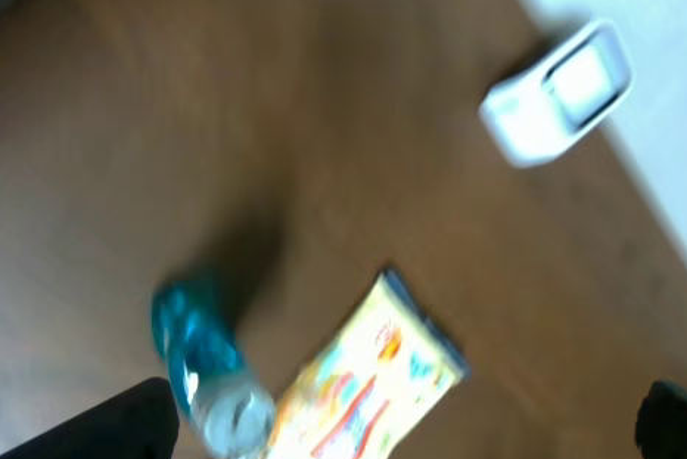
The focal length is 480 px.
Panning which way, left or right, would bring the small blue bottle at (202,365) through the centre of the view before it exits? Left
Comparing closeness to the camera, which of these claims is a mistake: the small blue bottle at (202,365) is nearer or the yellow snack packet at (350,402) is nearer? The yellow snack packet is nearer
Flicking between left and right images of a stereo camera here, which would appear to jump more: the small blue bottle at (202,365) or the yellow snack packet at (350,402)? The small blue bottle
